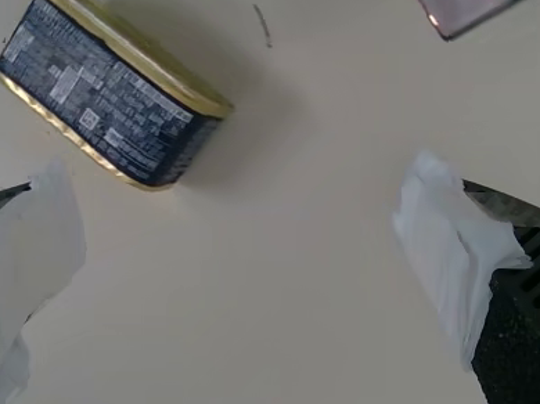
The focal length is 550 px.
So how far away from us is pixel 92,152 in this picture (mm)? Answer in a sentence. The depth of pixel 92,152 is 238mm.
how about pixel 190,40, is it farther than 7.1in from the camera Yes
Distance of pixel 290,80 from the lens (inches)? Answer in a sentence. From where the picture was taken, pixel 290,80 is about 10.7in away.
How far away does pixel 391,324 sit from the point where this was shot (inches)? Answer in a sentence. The distance from the camera to pixel 391,324 is 10.6in.
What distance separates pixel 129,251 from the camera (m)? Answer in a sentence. Pixel 129,251 is at a depth of 0.289m.
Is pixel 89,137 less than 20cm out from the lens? No
